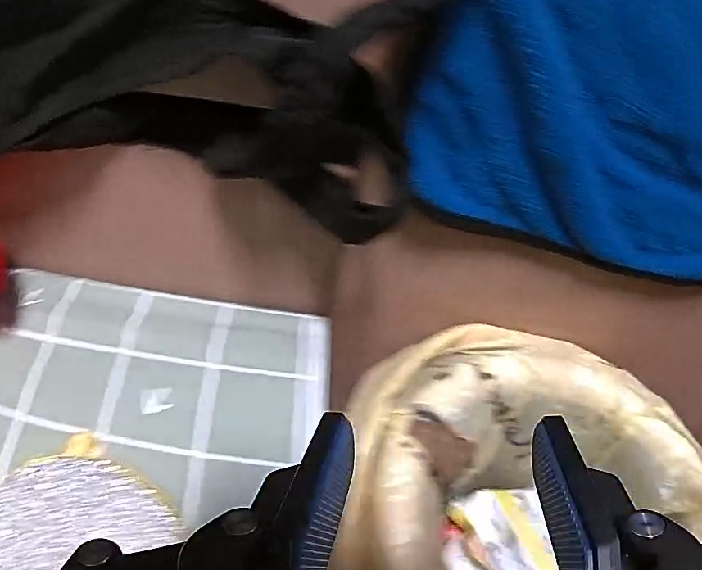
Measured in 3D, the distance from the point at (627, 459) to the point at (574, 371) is 8 centimetres.
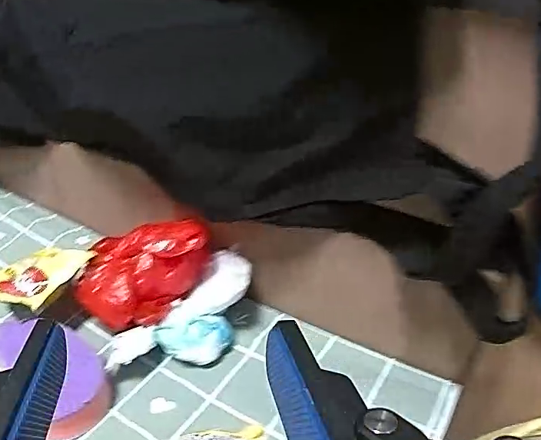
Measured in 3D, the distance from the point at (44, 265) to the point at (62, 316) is 5 centimetres.
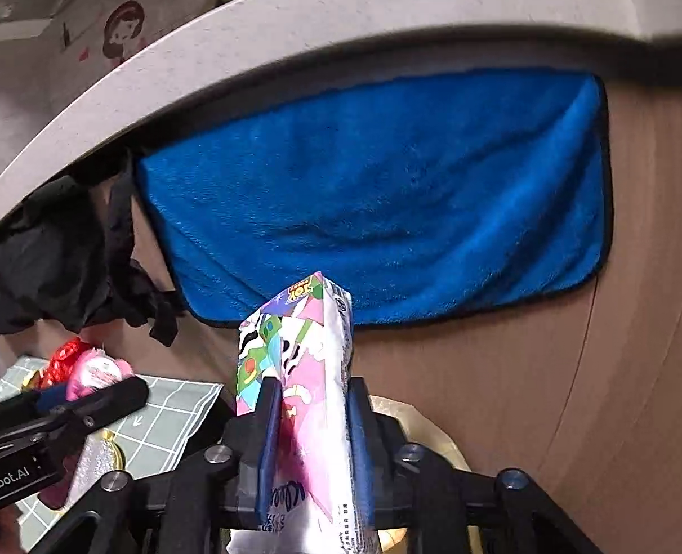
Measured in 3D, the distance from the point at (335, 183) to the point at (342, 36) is 10 centimetres.
